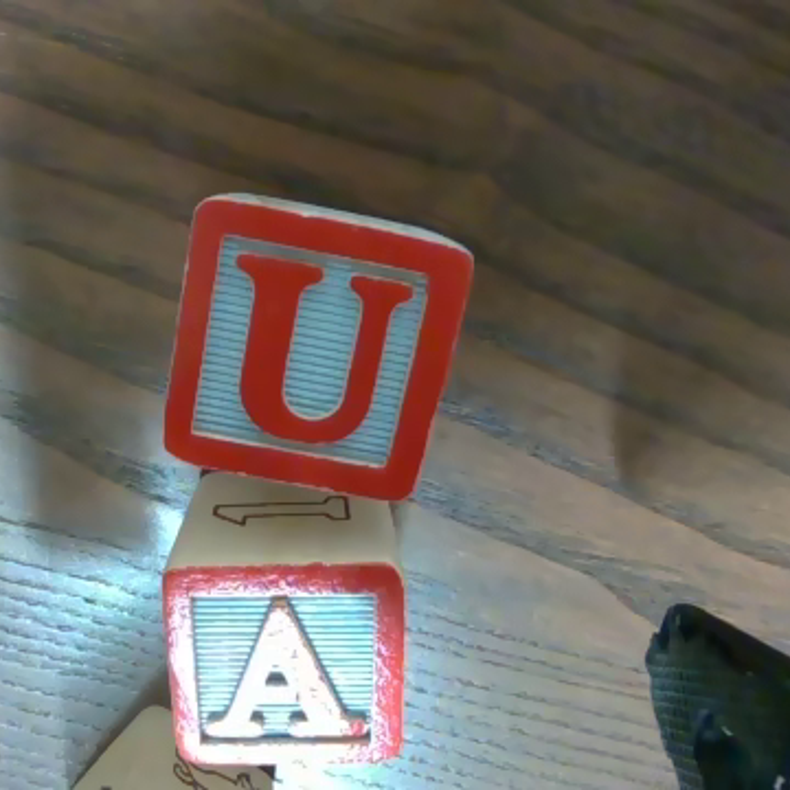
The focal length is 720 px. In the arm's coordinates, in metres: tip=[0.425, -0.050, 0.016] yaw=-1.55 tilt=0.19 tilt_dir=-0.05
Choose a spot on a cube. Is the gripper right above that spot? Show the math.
Cube: at (281, 663)
Where the gripper would land: (297, 648)
Gap right in the picture ≈ -0.002 m
Gap up in the picture ≈ 0.002 m
Picture right, in the arm's axes = (cos(yaw), sin(yaw)) = (cos(-1.55), sin(-1.55)) = (0.021, -1.000)
Picture up, in the arm's axes = (-sin(yaw), cos(yaw)) = (1.000, 0.021)
Move = gap right * picture right + gap up * picture up = -0.002 * (0.021, -1.000) + 0.002 * (1.000, 0.021) = (0.002, 0.002) m
Goal = tip + move = (0.425, -0.050) + (0.002, 0.002) = (0.427, -0.048) m
Length of the move = sqrt(0.002^2 + 0.002^2) = 0.003 m
Lined up (within 0.02 m)? 0.003 < 0.02, so yes
